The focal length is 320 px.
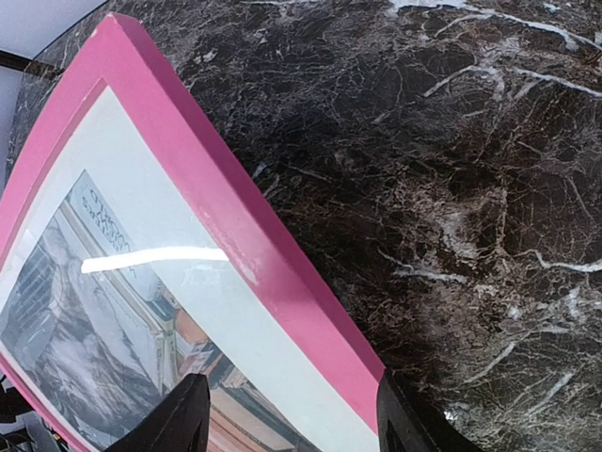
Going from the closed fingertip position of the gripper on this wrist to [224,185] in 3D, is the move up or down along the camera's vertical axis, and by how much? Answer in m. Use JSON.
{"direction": "up", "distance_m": 0.066}

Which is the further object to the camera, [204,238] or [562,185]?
[562,185]

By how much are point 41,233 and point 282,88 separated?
19.8 centimetres

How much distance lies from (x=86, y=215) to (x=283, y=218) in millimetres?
133

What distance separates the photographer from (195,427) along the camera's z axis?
0.082m

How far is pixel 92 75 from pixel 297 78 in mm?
153

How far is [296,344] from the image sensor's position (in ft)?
0.434

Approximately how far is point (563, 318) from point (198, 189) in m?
0.220

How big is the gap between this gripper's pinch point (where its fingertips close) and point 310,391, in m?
0.064

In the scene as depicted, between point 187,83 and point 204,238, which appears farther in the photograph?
point 187,83

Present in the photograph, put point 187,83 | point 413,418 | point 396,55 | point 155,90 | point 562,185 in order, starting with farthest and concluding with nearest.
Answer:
1. point 187,83
2. point 396,55
3. point 562,185
4. point 155,90
5. point 413,418

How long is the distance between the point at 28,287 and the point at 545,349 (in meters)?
0.366

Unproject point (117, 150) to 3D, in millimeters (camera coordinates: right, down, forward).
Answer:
(-77, -34, 125)

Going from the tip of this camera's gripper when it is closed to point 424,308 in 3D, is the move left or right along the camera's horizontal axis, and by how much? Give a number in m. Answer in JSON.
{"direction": "right", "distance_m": 0.083}

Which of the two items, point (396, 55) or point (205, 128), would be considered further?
point (396, 55)

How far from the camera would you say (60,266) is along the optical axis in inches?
6.53

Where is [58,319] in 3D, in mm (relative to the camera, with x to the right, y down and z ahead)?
(-173, 69, 188)

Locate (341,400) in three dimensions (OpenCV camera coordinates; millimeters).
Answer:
(25, 88, 146)

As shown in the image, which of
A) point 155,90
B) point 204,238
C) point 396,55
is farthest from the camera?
point 396,55

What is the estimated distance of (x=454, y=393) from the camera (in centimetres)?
17.7

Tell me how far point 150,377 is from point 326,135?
0.201 metres

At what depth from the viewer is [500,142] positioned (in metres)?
0.167

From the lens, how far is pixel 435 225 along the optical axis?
0.610 feet

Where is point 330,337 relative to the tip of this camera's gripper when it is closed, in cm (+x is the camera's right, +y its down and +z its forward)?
(1.5, -0.7, 3.2)

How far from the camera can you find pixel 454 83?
17.8 centimetres

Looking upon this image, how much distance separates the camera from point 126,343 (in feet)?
0.570

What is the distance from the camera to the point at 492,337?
0.553ft
